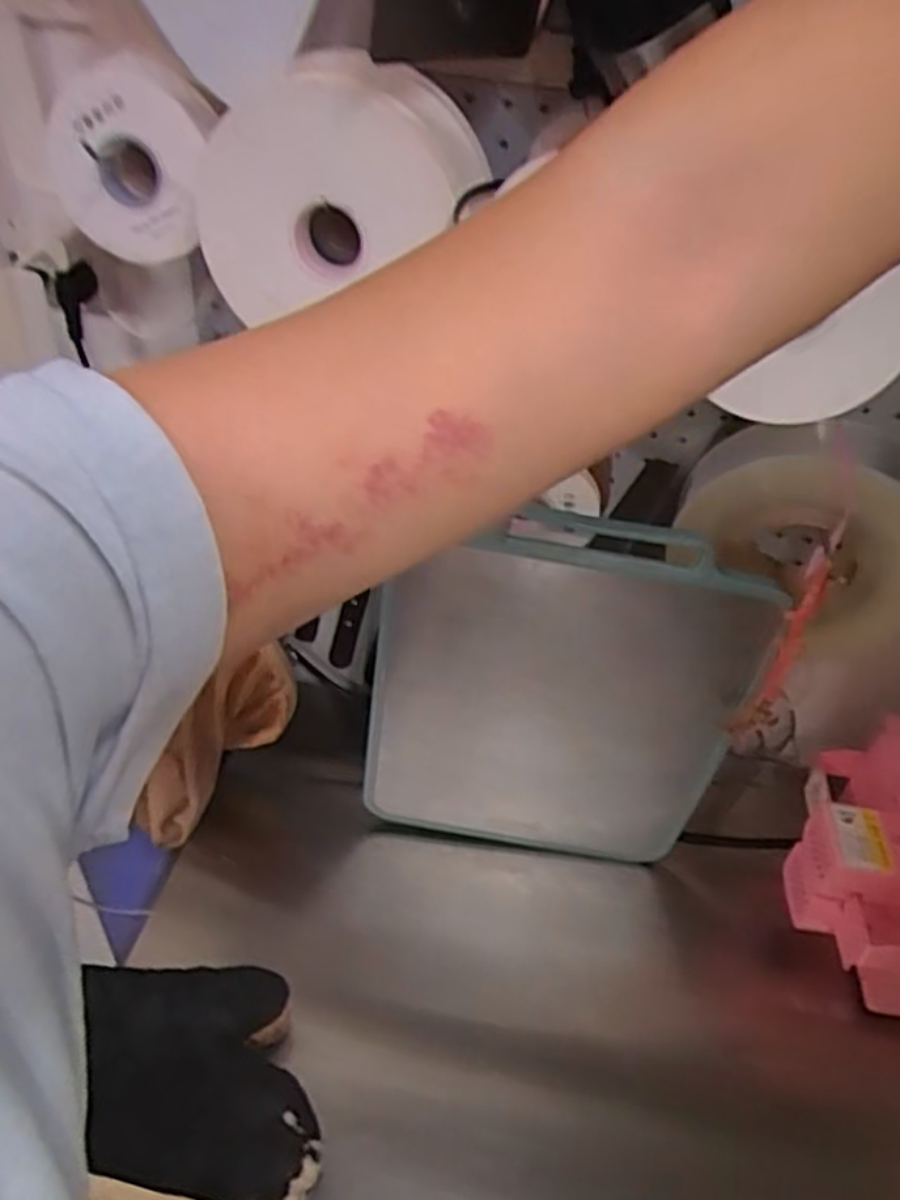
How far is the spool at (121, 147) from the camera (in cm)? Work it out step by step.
Edge pixels: (131, 52), (133, 264)
True size ≈ 12.7 cm
Size in the image = √((133 - 131)² + (264 - 52)²) = 212 px
Focal length ≈ 860 px
Depth = focal length · true size / size in the image = 860 · 12.7 / 212 = 51.5 cm
